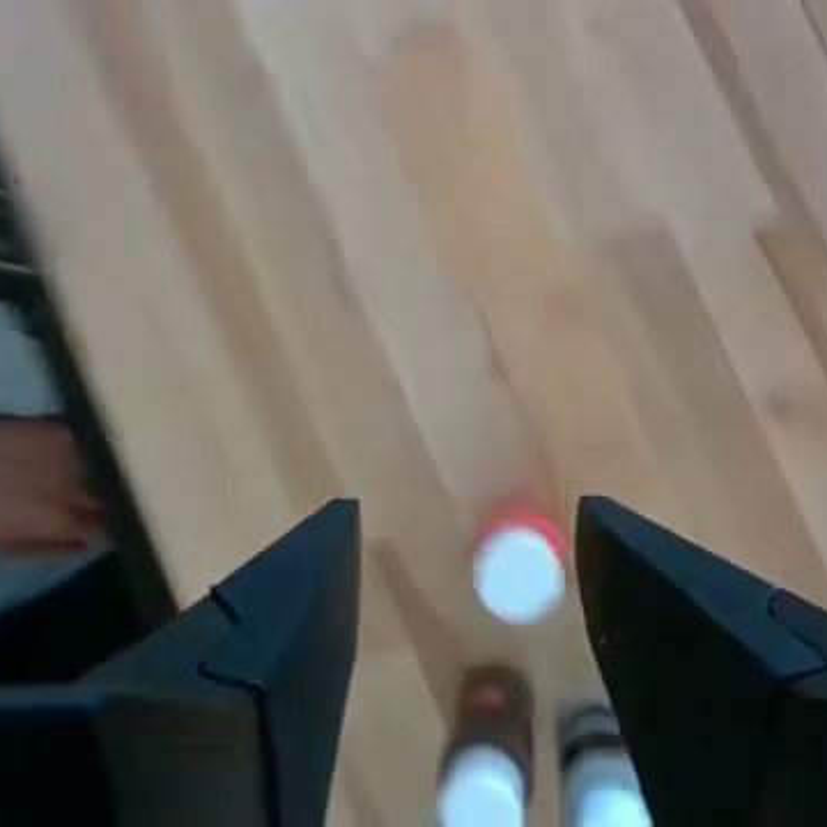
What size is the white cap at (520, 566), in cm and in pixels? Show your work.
Actual size ≈ 3.0 cm
Edges: (520, 529), (520, 623)
Size in the image = 623 − 529 = 94 px
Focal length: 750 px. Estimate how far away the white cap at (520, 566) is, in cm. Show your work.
Depth = focal length × actual size / size in the image = 750 × 3.0 / 94 = 23.9 cm
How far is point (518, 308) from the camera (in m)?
0.333
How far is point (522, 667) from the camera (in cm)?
33.2
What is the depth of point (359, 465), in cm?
34.5
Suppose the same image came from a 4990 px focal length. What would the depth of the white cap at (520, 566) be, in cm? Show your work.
Depth = focal length × actual size / size in the image = 4990 × 3.0 / 94 = 159.3 cm
